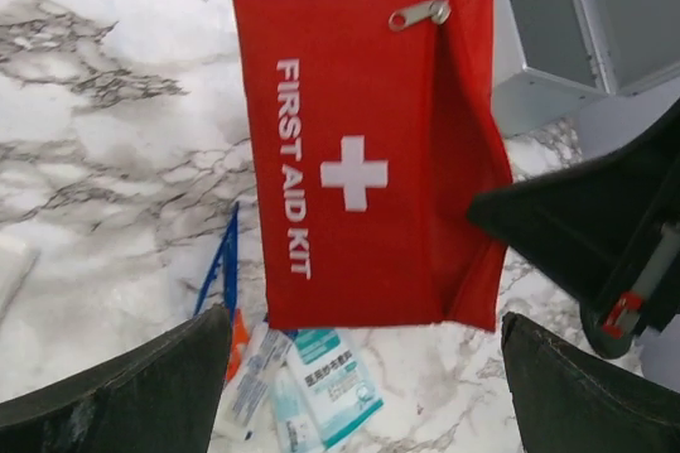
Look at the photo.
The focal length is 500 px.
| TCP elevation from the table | 19.5 centimeters |
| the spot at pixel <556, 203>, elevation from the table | 20.7 centimeters |
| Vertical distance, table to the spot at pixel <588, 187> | 22.2 centimeters |
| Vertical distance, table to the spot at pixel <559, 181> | 21.2 centimeters |
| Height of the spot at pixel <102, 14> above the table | 0.0 centimeters |
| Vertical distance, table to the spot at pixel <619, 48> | 13.4 centimeters |
